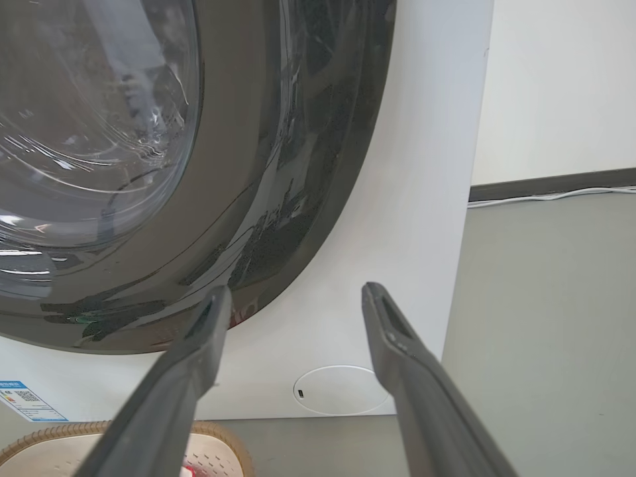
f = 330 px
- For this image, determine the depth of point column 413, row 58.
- 6.3 in
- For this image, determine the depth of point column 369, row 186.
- 8.1 in
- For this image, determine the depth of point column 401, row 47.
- 6.2 in
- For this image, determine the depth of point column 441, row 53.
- 6.3 in
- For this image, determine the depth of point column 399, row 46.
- 6.2 in
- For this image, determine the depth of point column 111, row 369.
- 13.5 in
